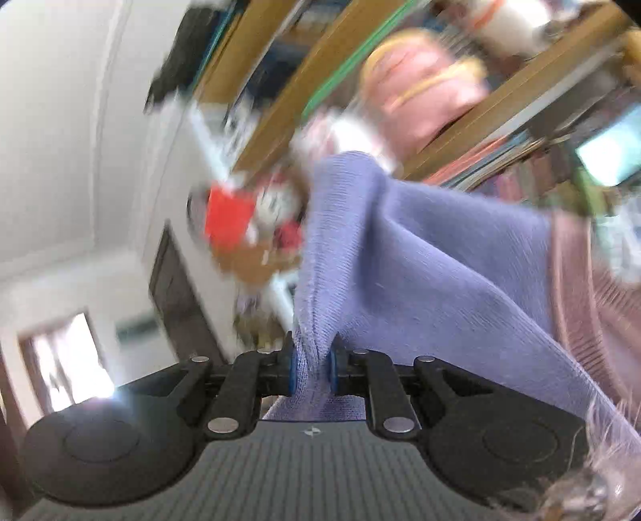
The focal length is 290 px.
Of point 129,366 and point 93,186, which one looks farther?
point 129,366

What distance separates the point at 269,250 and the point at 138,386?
61.1 cm

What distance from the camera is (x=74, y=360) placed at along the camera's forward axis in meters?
2.589

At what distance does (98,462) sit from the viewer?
36mm

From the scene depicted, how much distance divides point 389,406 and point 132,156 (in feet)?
9.338

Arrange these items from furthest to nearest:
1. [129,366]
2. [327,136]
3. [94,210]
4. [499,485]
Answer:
1. [129,366]
2. [94,210]
3. [327,136]
4. [499,485]

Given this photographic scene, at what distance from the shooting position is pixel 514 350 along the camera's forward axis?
10.9cm

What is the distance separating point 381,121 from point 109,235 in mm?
3576

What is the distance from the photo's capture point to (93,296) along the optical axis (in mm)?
3057

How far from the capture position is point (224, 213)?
27.27 inches

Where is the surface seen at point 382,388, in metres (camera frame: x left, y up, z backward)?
(-0.019, -0.032, -0.071)

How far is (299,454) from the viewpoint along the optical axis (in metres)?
0.048

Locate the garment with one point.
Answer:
(420, 256)

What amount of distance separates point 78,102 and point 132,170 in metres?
0.972

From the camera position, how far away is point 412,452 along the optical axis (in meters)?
0.047

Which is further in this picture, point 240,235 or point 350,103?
point 240,235

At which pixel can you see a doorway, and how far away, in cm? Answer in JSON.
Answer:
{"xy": [64, 360], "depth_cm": 251.6}

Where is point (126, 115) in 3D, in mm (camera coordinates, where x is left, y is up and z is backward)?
(1421, 1168, -1784)

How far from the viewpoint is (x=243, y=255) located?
698mm
